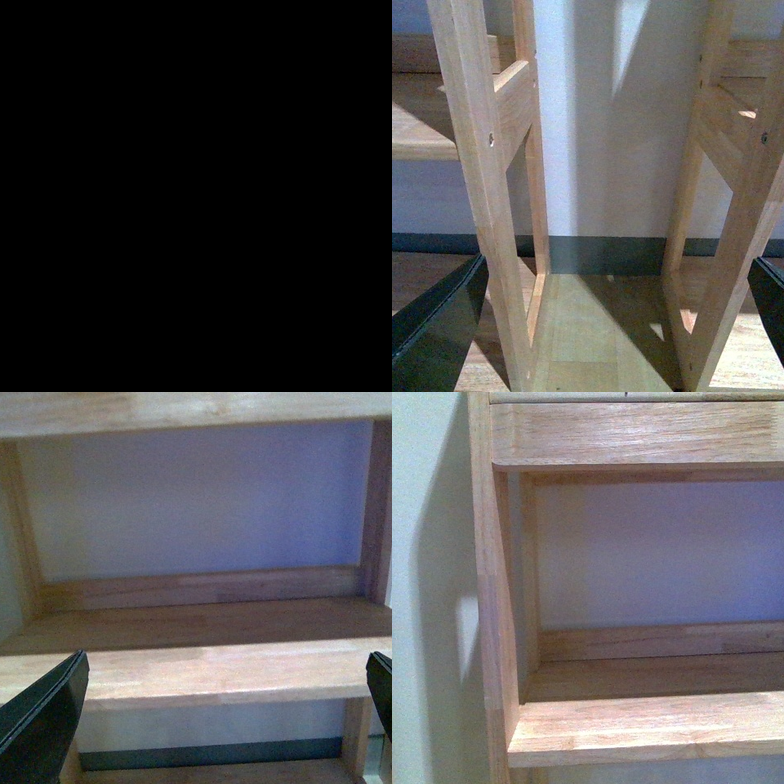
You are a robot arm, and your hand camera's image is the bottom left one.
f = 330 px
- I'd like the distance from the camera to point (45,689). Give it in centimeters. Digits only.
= 8.2
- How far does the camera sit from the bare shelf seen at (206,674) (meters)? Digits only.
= 0.392
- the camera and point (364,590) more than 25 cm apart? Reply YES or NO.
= YES
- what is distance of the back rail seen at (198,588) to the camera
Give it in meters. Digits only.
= 0.617
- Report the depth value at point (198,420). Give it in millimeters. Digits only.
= 271
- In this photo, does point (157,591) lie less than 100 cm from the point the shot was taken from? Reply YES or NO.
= YES
